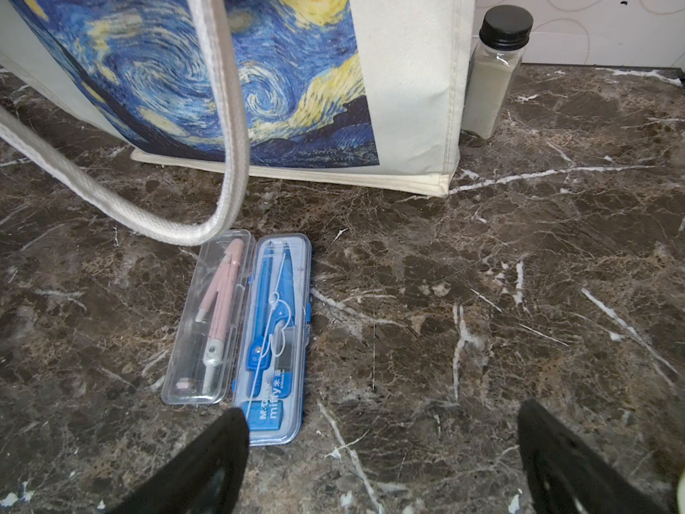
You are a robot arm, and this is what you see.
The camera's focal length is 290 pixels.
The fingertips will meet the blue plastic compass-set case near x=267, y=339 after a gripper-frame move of 9 cm to the left, 7 cm down and 11 cm forward.
